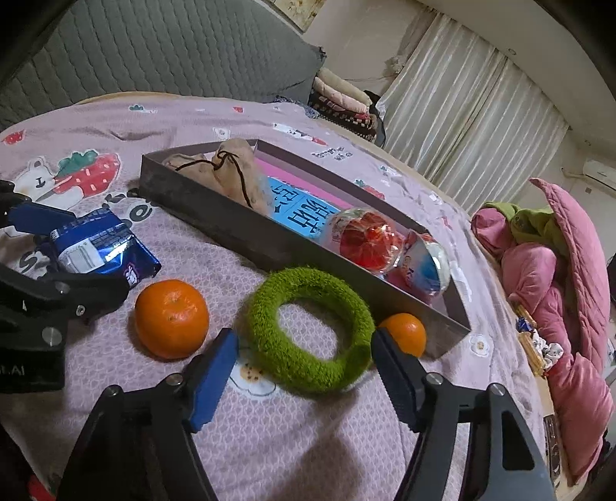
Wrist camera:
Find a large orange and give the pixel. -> (171, 318)
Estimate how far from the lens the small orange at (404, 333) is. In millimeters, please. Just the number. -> 132
